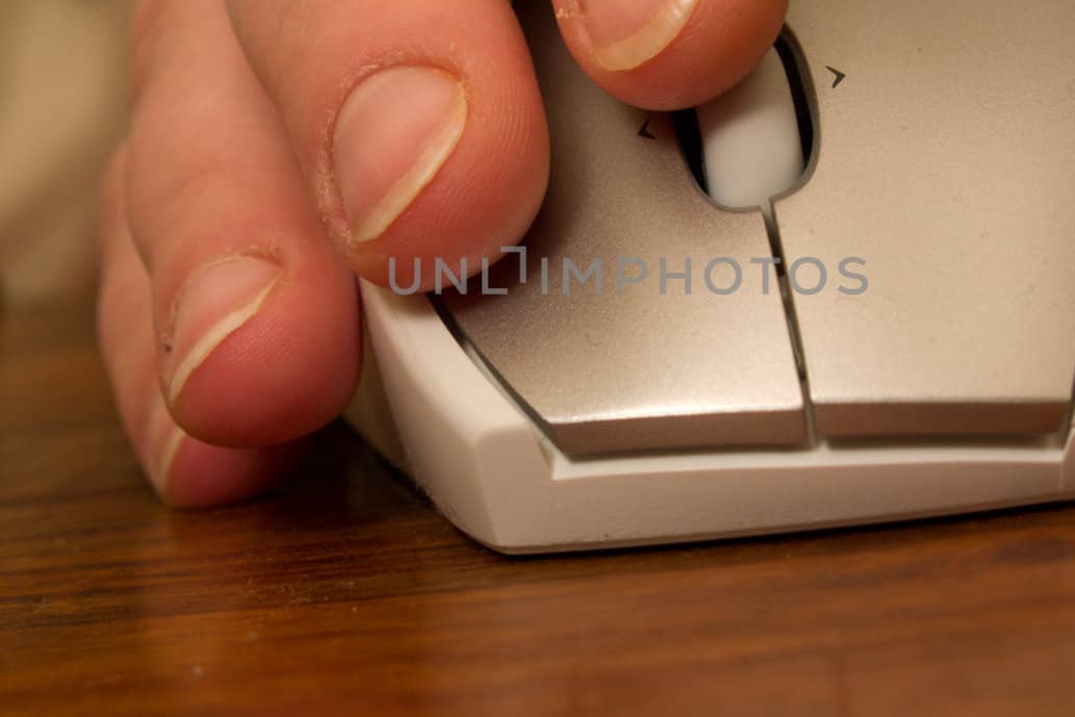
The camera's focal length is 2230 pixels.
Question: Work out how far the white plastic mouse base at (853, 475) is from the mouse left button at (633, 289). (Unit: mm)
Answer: Close to 22 mm.

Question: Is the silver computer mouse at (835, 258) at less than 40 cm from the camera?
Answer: Yes

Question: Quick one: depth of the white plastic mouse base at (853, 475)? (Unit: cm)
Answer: Maybe 16.1 cm.

